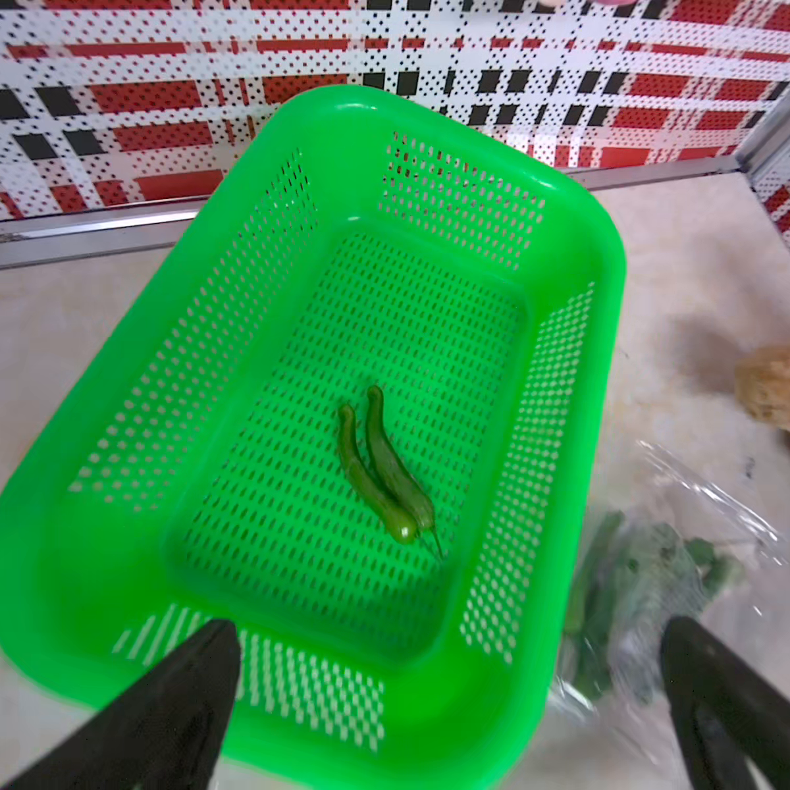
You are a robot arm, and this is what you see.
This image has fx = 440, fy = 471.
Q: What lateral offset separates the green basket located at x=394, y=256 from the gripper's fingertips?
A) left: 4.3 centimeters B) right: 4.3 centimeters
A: A
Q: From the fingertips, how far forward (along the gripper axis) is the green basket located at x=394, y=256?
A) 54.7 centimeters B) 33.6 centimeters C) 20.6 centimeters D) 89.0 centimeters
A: B
